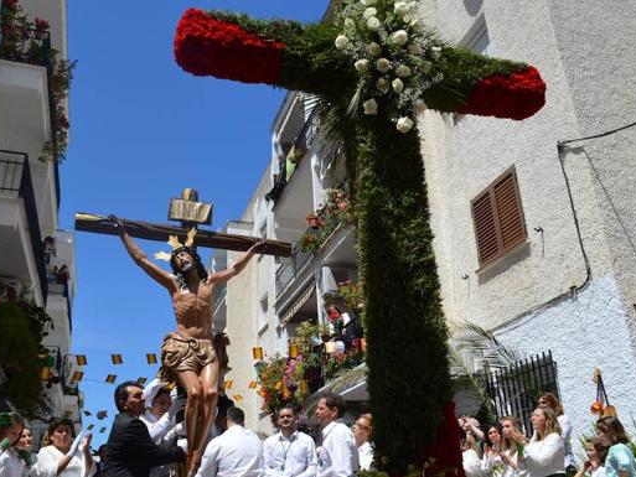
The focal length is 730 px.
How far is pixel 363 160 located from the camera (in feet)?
19.9

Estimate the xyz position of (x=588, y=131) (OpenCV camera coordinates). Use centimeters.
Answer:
(397, -157, 1085)

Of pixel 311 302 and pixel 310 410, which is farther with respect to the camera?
pixel 311 302

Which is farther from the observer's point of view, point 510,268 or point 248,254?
point 510,268

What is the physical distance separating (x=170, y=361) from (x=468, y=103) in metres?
3.81

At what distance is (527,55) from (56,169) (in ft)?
45.1

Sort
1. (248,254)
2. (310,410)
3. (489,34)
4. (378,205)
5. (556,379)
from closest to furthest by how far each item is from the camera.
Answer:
(378,205) < (248,254) < (556,379) < (489,34) < (310,410)

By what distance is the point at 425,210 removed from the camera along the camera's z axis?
5.99 meters

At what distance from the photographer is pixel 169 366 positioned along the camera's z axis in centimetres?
726

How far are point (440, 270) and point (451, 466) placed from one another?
29.1ft

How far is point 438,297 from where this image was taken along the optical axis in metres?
5.80

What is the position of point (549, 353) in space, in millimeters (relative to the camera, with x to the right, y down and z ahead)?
(3364, 1674, 10707)

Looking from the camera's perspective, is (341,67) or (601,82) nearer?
(341,67)

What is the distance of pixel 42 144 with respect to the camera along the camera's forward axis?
17218 mm

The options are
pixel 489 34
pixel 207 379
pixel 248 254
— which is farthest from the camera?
pixel 489 34

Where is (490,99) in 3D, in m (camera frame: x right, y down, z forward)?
(1.61, -1.30, 6.88)

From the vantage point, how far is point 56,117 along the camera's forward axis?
1724 centimetres

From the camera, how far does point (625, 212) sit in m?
10.4

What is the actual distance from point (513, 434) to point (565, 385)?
12.5ft

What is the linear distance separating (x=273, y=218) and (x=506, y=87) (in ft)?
63.7

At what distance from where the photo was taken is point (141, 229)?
9.20 metres

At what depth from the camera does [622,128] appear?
36.1 feet

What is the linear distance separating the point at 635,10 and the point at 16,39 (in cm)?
1182
